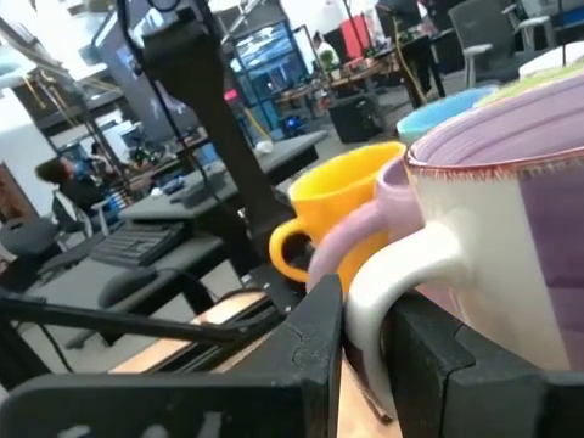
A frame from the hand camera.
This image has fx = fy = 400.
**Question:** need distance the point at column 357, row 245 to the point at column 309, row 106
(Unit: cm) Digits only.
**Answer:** 589

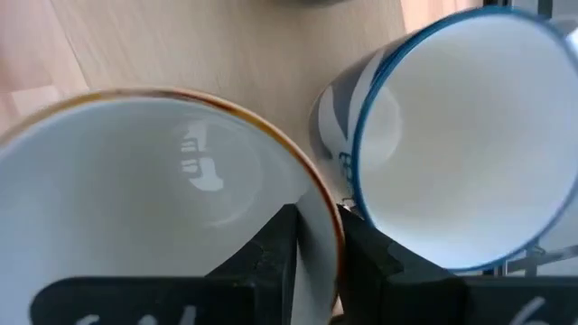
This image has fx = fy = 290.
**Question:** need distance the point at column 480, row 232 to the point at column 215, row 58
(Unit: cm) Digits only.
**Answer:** 16

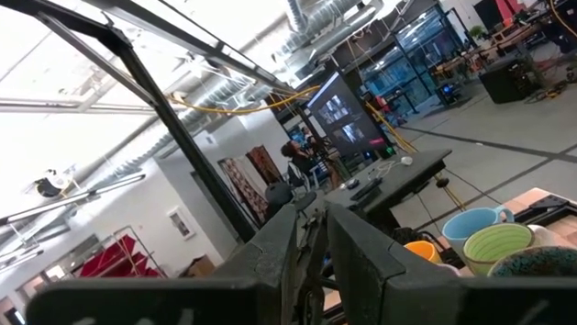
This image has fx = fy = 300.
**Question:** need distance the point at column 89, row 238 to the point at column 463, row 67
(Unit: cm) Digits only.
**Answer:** 704

